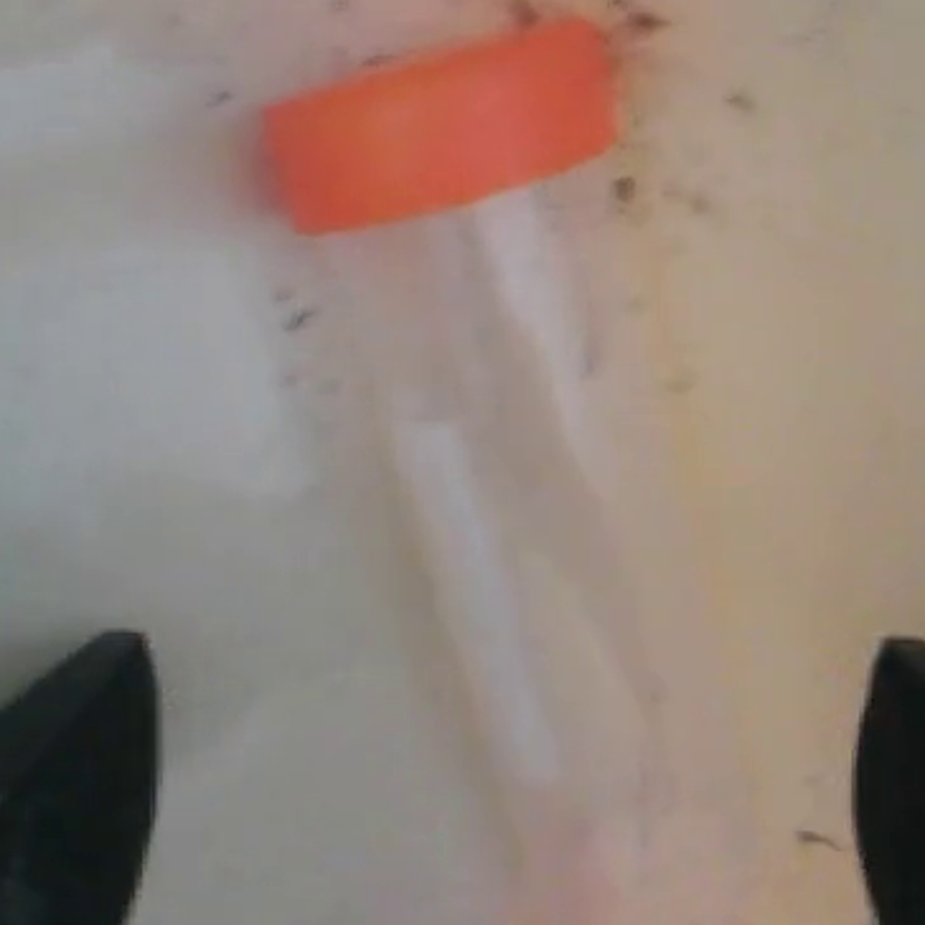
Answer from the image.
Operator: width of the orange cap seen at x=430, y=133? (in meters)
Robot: 0.013 m
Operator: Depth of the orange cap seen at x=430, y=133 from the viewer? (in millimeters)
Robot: 111 mm
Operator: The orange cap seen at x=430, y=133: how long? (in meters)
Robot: 0.034 m
